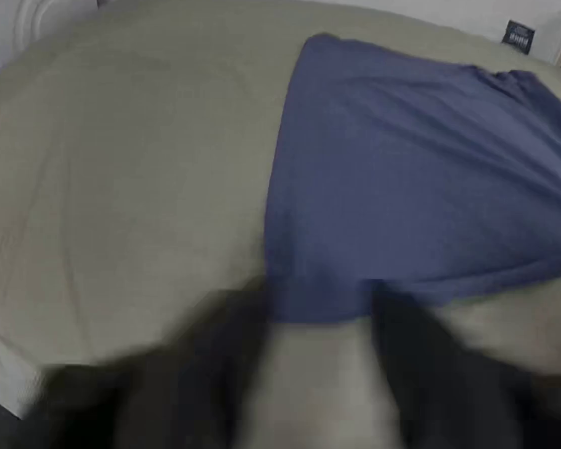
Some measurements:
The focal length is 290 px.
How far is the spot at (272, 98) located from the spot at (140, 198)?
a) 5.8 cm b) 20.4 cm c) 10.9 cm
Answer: b
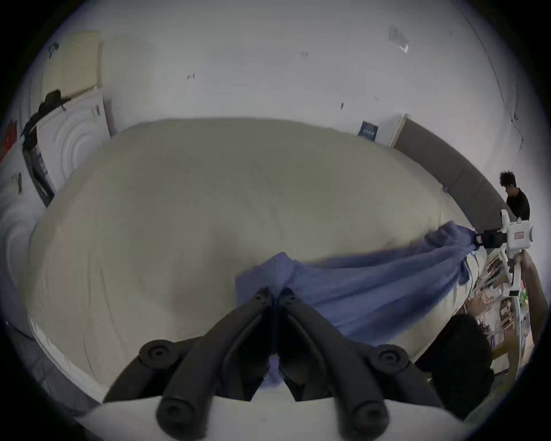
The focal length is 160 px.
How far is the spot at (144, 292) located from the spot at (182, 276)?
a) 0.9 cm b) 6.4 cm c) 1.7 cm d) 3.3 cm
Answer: b
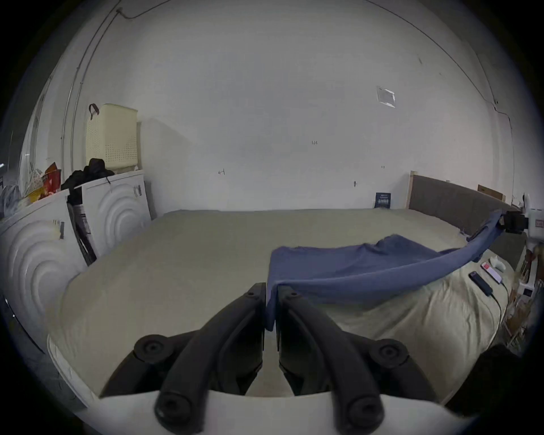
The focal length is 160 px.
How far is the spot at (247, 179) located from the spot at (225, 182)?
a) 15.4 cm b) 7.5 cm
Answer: a
